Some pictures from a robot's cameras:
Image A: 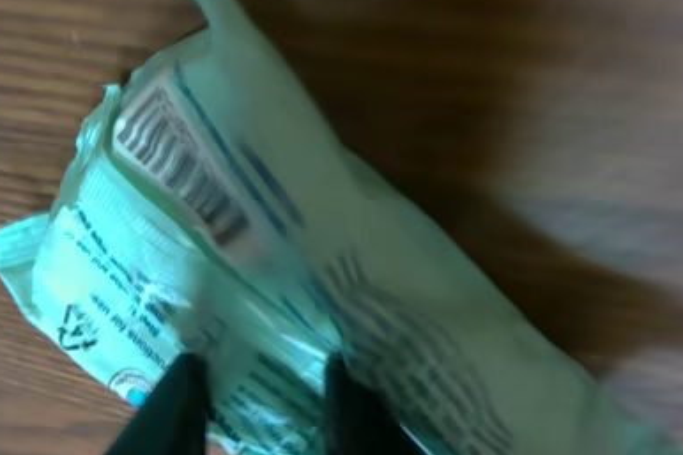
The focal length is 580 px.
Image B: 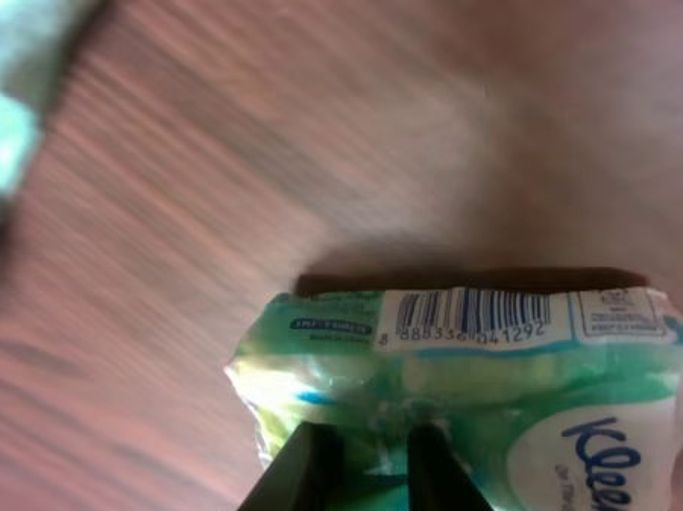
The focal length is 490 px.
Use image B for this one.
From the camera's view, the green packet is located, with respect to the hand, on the right.
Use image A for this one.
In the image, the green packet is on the left.
